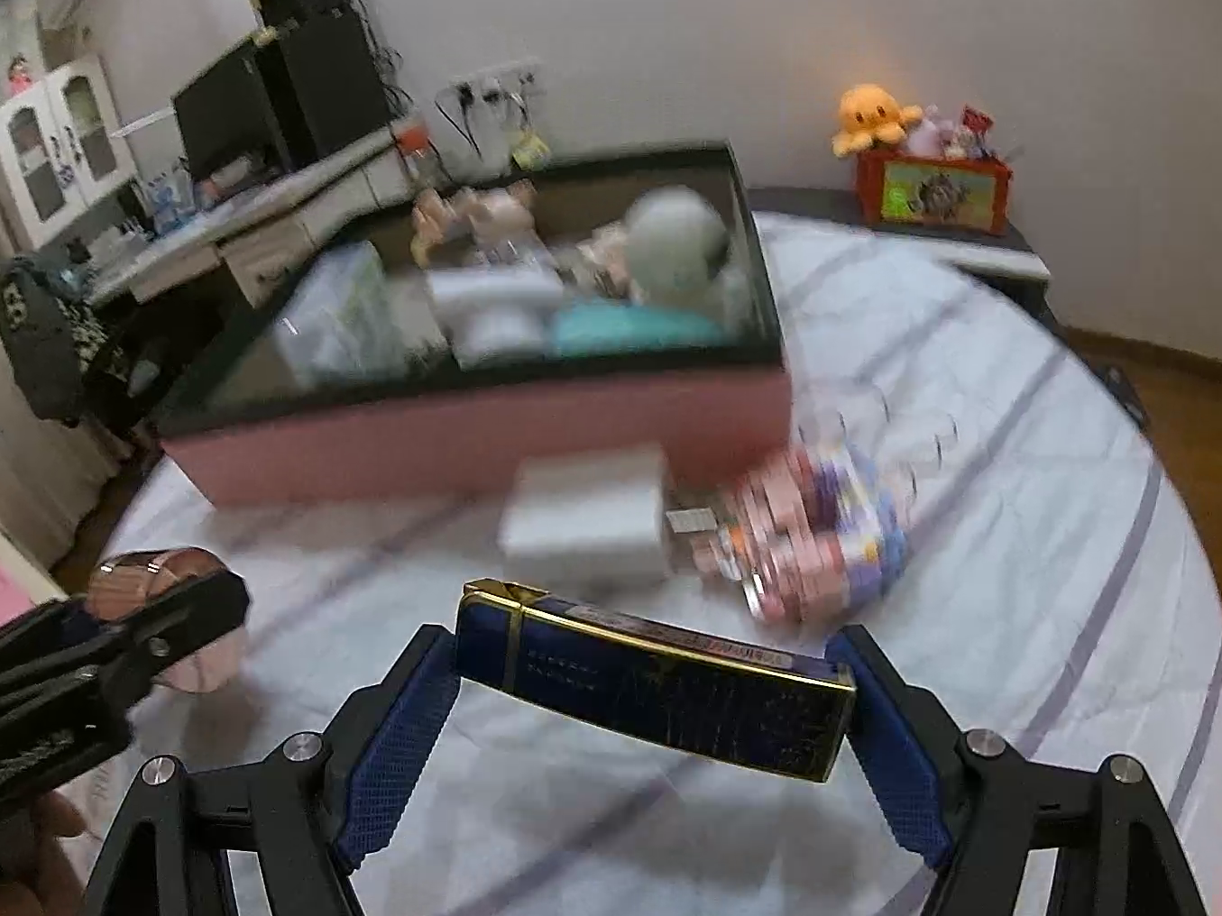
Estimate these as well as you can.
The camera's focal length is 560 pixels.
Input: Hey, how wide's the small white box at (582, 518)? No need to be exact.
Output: Somewhere near 5 centimetres.
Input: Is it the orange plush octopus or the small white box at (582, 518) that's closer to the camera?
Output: The small white box, by the look of it.
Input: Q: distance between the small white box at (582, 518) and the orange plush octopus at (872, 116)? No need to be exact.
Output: It comes to 114 centimetres.
